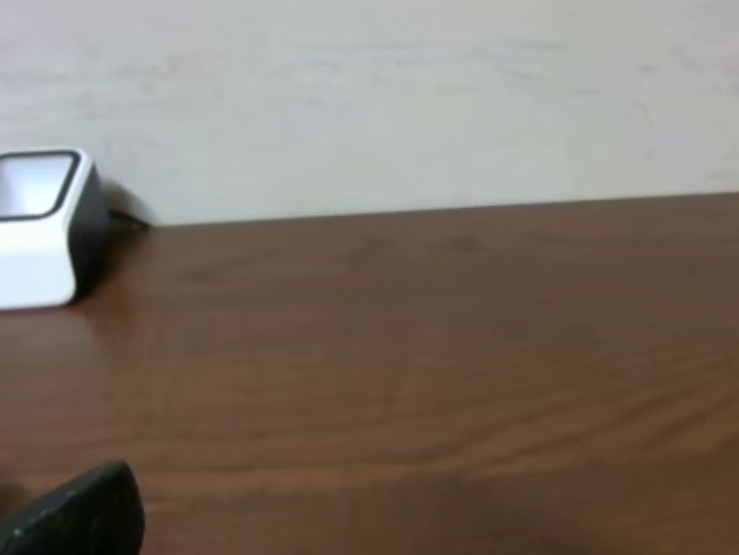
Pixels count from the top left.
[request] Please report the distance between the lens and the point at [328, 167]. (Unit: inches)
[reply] About 23.6 in
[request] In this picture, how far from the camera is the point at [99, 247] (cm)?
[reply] About 56.0 cm
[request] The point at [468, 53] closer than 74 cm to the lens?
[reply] Yes
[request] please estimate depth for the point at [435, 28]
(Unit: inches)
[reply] About 21.3 in
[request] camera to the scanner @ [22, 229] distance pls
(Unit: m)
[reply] About 0.482 m
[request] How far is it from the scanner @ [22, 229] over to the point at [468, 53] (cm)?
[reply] About 37.7 cm
